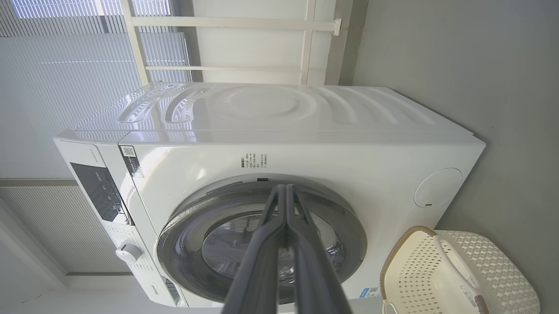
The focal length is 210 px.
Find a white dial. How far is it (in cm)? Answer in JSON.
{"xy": [129, 253], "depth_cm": 48.0}
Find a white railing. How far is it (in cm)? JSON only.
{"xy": [307, 25], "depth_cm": 88.3}
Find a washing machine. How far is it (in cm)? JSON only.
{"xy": [179, 157], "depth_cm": 34.8}
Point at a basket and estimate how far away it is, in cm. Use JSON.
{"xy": [480, 284], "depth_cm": 29.0}
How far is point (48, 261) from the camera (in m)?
1.413
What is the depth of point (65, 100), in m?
0.954
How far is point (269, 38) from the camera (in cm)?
92.5
